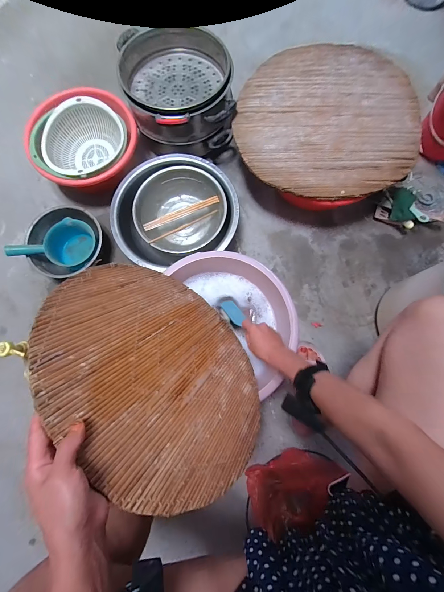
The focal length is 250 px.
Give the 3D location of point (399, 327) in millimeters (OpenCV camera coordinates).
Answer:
(279, 50, 387)

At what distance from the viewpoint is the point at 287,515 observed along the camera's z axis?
421 millimetres

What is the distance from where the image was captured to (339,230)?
2.590 feet

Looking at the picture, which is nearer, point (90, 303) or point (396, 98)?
point (90, 303)

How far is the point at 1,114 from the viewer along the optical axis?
2.900ft

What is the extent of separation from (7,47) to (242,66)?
907 millimetres

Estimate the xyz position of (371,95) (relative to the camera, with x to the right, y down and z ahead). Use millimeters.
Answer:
(433, -579, 713)

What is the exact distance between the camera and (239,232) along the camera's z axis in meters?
0.789

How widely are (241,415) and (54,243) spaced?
679 millimetres

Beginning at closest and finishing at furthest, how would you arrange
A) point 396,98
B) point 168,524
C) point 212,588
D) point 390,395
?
point 212,588 < point 390,395 < point 168,524 < point 396,98

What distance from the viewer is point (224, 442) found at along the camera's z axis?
16.01 inches

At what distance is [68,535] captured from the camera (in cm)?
21.6

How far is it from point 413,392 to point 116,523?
475 mm

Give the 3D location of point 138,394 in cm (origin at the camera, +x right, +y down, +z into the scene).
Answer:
(-12.1, 14.3, 35.7)

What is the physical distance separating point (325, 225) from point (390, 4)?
97.8cm

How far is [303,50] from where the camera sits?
74.3 centimetres

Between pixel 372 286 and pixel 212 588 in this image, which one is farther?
pixel 372 286

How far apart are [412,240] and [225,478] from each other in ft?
2.719

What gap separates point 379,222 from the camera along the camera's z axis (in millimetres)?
794

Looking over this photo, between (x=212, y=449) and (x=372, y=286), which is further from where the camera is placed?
(x=372, y=286)

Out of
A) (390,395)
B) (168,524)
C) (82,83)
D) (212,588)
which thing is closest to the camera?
(212,588)

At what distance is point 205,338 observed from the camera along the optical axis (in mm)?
537

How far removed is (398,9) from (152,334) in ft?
4.956
